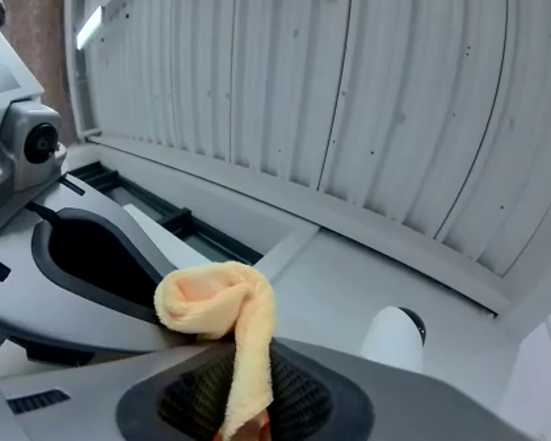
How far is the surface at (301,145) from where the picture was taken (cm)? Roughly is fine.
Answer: 121
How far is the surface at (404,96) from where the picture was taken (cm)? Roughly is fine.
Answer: 82
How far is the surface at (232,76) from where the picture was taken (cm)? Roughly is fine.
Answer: 122
